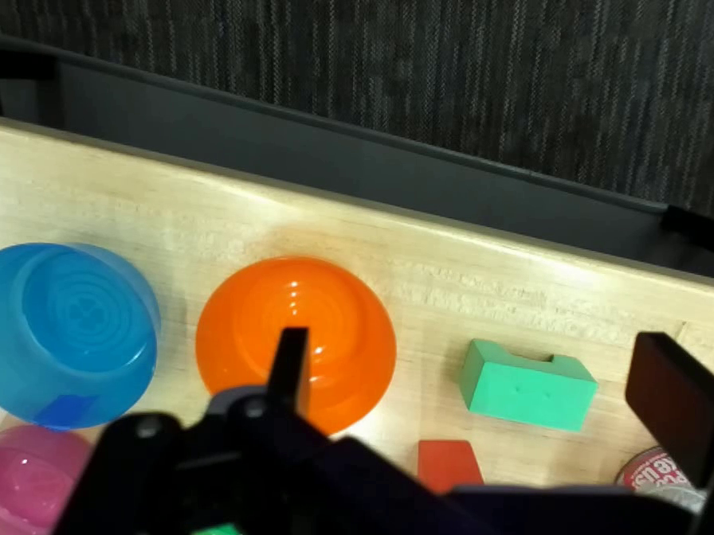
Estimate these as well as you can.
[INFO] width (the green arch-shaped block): 42 mm
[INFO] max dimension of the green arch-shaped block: 83 mm
